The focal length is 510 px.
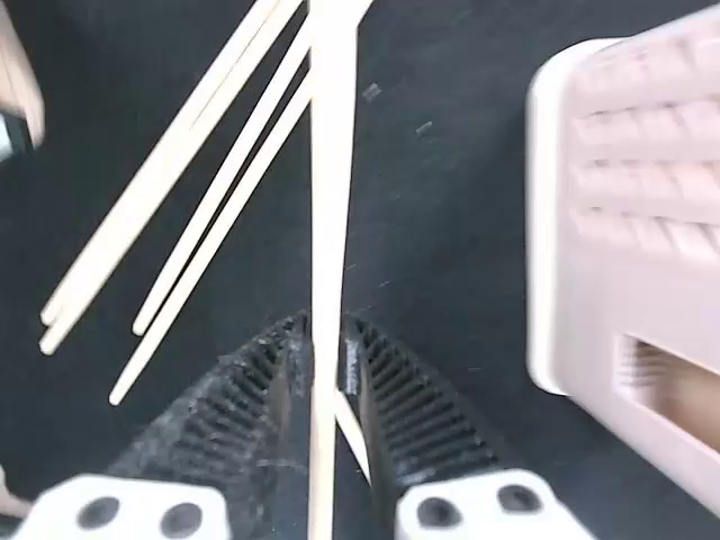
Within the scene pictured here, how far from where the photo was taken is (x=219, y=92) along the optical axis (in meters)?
0.18

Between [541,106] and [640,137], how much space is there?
0.05m

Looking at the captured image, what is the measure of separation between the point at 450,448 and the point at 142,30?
165 millimetres

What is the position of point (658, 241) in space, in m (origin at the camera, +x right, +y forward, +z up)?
(0.090, 0.151, 0.007)

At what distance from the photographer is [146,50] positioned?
175 mm

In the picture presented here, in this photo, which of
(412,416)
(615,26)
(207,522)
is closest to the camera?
(207,522)

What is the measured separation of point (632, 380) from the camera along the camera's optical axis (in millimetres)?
173

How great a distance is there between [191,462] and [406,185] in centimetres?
13.8

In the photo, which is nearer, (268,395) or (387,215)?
(268,395)

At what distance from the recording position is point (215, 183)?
0.19 meters

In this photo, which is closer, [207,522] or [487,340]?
[207,522]

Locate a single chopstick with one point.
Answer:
[329,169]

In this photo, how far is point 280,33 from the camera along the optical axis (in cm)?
17.9

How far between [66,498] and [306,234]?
0.436 feet

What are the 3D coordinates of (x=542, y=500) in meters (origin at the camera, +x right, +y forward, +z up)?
(0.028, 0.075, -0.035)

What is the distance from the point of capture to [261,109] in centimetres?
18.4

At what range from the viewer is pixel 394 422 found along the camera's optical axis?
9.7 cm

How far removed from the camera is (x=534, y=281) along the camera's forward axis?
213 mm
